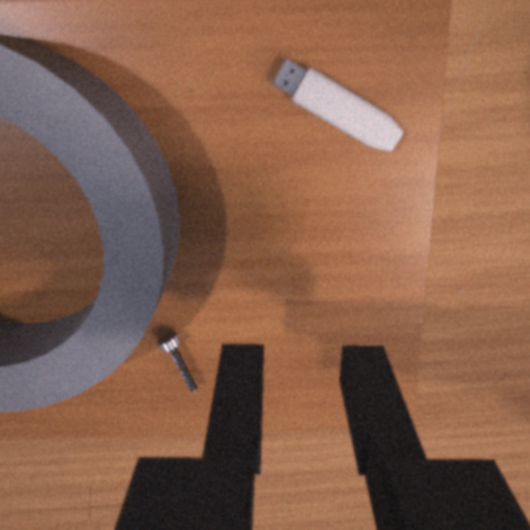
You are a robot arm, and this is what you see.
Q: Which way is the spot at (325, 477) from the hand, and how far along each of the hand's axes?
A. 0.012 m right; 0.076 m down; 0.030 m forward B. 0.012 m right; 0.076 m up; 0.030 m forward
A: A
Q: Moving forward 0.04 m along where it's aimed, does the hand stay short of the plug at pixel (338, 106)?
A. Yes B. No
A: B
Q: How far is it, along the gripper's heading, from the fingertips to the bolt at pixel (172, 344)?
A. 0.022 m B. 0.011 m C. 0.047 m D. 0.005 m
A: A
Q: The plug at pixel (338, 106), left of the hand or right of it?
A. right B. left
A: A
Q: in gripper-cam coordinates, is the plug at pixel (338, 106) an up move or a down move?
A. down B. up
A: B
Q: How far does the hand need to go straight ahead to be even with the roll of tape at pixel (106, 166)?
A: 0.005 m
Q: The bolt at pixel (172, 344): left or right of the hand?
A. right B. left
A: B
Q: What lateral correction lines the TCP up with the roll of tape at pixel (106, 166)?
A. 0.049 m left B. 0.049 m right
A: A
